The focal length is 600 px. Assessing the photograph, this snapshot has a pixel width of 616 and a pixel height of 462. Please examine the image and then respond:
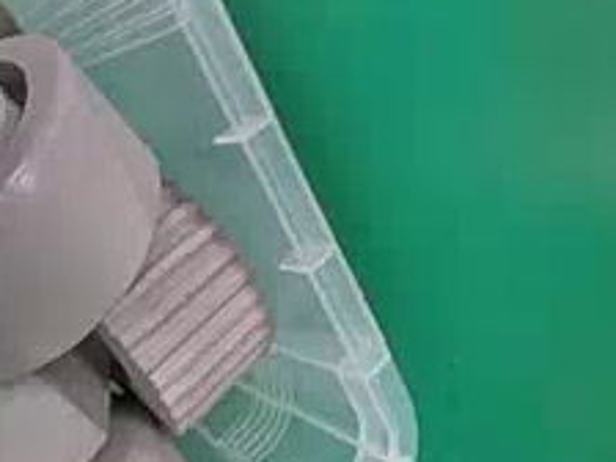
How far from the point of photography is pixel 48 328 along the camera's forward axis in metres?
0.16

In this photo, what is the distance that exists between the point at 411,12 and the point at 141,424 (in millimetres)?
328

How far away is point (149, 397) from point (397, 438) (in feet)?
0.30

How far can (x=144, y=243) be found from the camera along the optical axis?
0.17 meters

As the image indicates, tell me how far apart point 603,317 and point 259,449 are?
470 millimetres

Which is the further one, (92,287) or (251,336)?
(251,336)

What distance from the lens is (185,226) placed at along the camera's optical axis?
20.3 cm

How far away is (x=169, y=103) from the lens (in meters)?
0.18

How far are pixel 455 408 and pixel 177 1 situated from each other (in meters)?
0.41

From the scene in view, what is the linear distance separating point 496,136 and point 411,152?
0.10 meters

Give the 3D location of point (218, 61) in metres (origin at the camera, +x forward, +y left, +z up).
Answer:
(0.163, 0.025, 0.047)

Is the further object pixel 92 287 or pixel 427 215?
pixel 427 215

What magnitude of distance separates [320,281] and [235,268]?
0.03 meters

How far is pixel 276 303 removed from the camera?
21.2cm

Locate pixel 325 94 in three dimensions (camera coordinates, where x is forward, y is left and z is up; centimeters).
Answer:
(37.6, -1.0, 8.5)

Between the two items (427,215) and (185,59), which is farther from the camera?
(427,215)

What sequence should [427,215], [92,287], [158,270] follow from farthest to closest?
[427,215]
[158,270]
[92,287]

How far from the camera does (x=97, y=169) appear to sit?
0.513ft

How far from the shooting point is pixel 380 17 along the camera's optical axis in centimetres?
40.1

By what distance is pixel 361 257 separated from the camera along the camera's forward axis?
40.4 centimetres

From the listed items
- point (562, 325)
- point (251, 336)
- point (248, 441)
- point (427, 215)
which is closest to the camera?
point (251, 336)

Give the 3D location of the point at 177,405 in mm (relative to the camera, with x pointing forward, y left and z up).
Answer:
(195, 44, -58)

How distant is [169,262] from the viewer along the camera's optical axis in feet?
0.64
